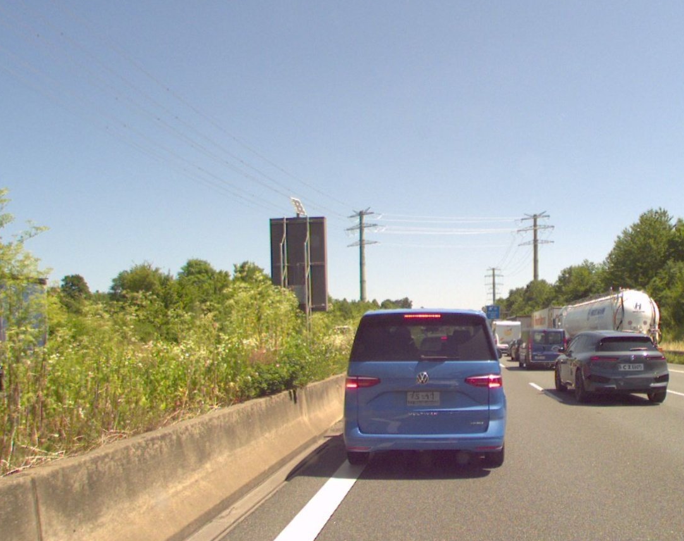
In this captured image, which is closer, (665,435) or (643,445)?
(643,445)

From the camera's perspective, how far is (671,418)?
401 inches

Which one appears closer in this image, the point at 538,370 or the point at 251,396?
the point at 251,396

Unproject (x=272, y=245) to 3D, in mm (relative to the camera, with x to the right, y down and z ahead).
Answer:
(-1449, -512, 14366)

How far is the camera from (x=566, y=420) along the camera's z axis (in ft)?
33.8

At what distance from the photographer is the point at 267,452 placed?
7.34 m

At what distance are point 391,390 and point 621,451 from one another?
324 cm

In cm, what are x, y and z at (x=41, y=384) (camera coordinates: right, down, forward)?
(-202, 80, 456)

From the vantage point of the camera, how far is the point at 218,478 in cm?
600

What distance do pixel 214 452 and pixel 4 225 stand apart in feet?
9.07

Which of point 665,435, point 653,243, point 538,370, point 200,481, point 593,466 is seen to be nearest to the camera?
point 200,481

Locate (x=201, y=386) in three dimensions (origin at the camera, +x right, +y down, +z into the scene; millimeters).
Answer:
(-1486, 1290, 7008)

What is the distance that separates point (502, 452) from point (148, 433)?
12.4 ft

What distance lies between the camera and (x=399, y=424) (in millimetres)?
6578

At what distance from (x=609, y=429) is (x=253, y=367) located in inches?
221

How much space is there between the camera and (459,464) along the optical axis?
680 cm

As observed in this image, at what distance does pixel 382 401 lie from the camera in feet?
21.9

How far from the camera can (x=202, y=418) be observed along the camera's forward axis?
19.7 feet

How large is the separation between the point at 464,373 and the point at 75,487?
3.91m

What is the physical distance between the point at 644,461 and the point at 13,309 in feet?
21.5

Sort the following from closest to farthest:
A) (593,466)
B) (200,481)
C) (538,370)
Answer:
(200,481), (593,466), (538,370)

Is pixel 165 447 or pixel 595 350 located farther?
pixel 595 350

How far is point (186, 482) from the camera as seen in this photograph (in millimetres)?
5389
